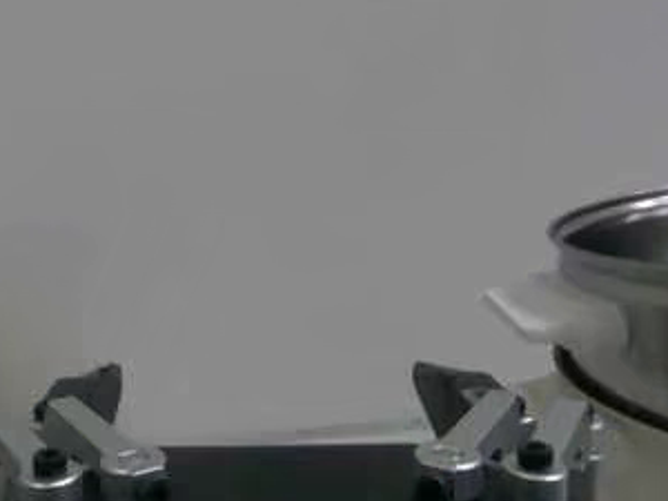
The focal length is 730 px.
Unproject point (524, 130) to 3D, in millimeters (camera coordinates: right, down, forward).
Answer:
(168, -109, 679)

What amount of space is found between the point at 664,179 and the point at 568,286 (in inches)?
14.77

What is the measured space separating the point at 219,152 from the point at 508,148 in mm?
260

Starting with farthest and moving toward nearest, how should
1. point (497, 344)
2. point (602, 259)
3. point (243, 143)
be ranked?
point (497, 344)
point (243, 143)
point (602, 259)

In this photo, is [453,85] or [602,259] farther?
[453,85]

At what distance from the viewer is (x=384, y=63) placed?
65.1 cm

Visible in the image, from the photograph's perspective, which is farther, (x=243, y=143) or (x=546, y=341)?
(x=243, y=143)

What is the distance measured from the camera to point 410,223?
68.6cm

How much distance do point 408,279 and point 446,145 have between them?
0.13 meters

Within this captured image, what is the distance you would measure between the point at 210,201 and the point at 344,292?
15.0 centimetres

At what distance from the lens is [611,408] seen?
36.5cm

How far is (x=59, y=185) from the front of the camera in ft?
2.09

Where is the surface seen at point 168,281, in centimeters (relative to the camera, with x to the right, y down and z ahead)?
(-15.5, 2.9, 66.9)

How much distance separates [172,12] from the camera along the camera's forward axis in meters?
0.62

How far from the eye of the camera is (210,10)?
622mm

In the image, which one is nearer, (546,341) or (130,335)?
(546,341)

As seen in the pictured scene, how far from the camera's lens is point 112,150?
0.64 metres

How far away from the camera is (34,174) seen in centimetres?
63.2

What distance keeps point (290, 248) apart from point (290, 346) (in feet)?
0.31

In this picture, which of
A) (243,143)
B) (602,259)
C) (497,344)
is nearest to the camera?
(602,259)

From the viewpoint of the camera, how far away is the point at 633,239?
1.587 feet

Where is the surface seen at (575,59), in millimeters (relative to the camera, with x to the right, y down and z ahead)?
(210, -170, 671)

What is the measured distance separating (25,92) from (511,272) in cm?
47.3
